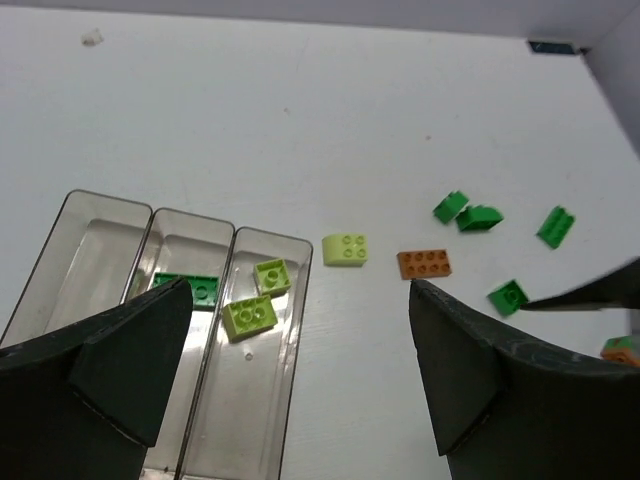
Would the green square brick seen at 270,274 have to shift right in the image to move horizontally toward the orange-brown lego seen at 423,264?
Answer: yes
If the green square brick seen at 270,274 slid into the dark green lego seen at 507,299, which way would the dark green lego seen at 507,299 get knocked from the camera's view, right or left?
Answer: right
